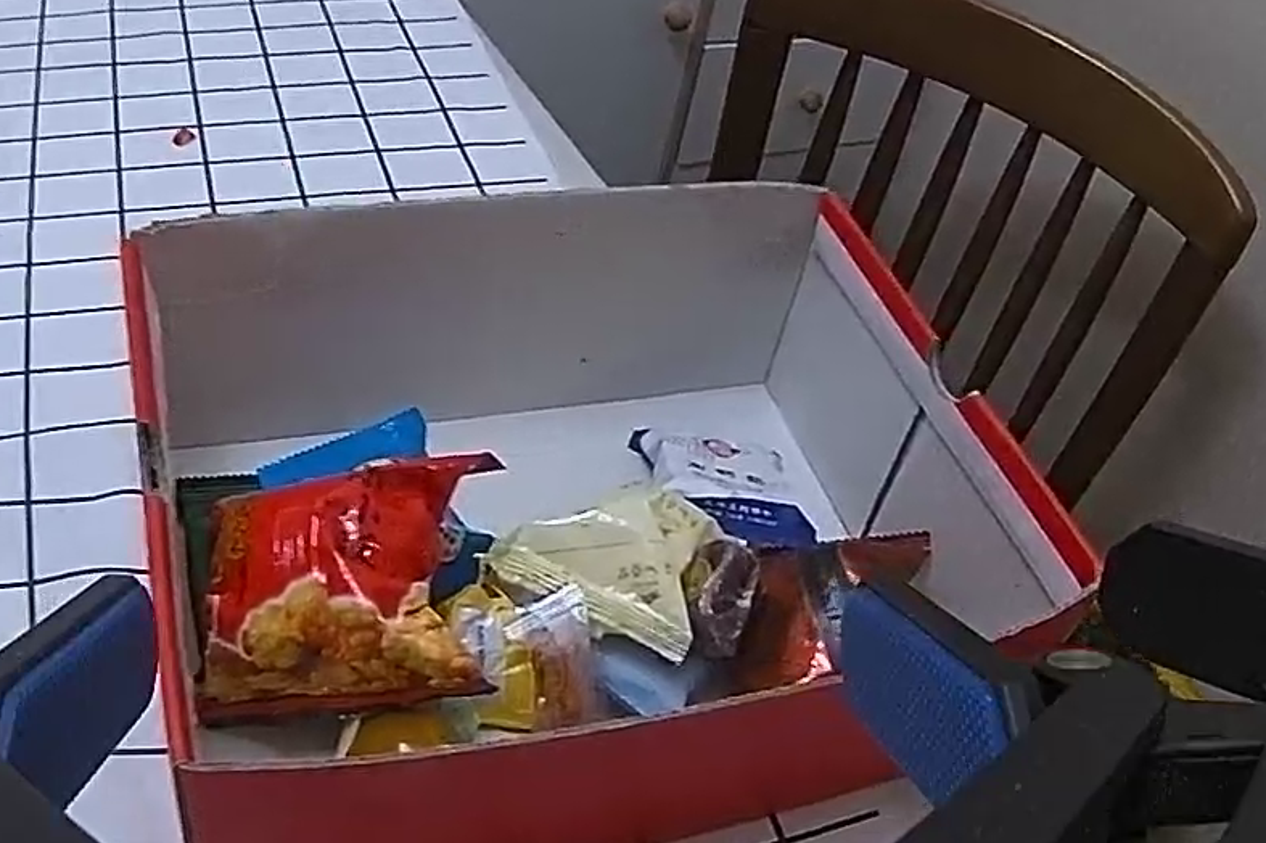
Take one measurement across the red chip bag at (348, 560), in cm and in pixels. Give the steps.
Actual span ≈ 7.3 cm
Edge pixels: (342, 474), (359, 710)
Span in the image = √((359 − 342)² + (710 − 474)²) = 237 px
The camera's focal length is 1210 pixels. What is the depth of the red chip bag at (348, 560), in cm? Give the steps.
Distance = focal length × actual span ÷ span in the image = 1210 × 7.3 ÷ 237 = 37.3 cm
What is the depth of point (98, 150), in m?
0.63
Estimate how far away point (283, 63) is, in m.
0.72
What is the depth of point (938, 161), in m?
1.03
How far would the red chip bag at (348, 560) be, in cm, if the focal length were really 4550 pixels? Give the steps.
Distance = focal length × actual span ÷ span in the image = 4550 × 7.3 ÷ 237 = 140.1 cm
